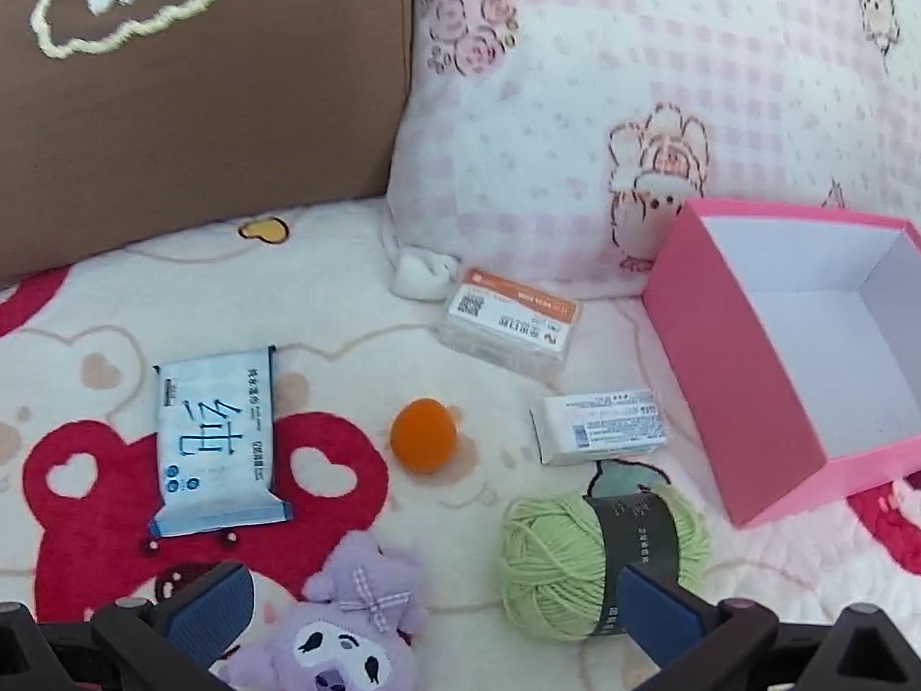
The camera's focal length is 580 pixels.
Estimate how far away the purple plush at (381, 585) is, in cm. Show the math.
Physical size ~ 5.6 cm
Endpoints: (325, 560), (422, 604)
Apparent size = sqrt((422 - 325)**2 + (604 - 560)**2) = 107 px
Depth = focal length * physical size / apparent size = 580 * 5.6 / 107 = 30.4 cm
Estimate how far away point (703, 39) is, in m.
0.34
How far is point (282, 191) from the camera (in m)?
0.42
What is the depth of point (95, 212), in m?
0.36
